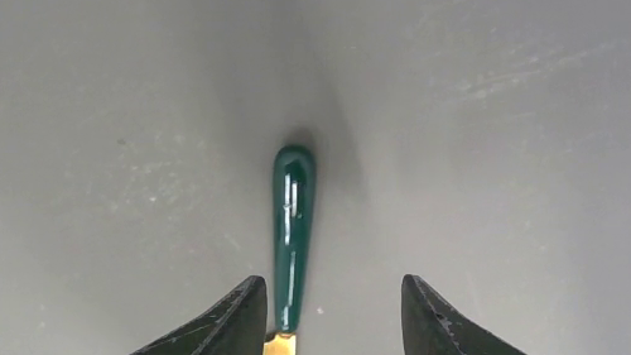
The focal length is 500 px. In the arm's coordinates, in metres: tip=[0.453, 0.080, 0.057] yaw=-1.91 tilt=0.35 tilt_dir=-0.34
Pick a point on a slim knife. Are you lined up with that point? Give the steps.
Slim knife: at (293, 168)
Where the gripper would land: (334, 221)
Offset right in the picture ≈ -0.013 m
Offset up in the picture ≈ 0.026 m
Picture right, in the arm's axes = (cos(yaw), sin(yaw)) = (cos(-1.91), sin(-1.91)) = (-0.333, -0.943)
Picture up, in the arm's axes = (-sin(yaw), cos(yaw)) = (0.943, -0.333)
Move = offset right * picture right + offset up * picture up = -0.013 * (-0.333, -0.943) + 0.026 * (0.943, -0.333) = (0.029, 0.004) m
New position = tip + move = (0.453, 0.080) + (0.029, 0.004) = (0.482, 0.084) m
Distance to move = sqrt(0.029^2 + 0.004^2) = 0.029 m
Lined up (within 0.02 m)? 0.029 >= 0.02, so no
